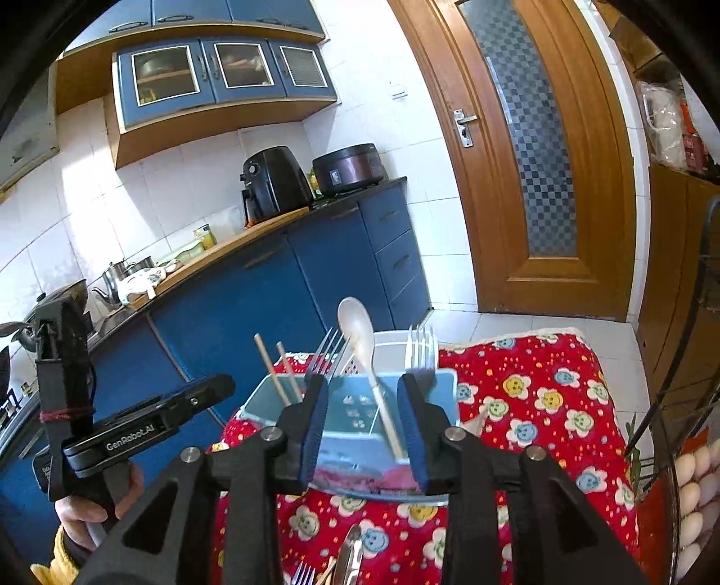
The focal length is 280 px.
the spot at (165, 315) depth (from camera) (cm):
52.3
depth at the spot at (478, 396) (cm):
33.2
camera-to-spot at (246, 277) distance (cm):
69.3
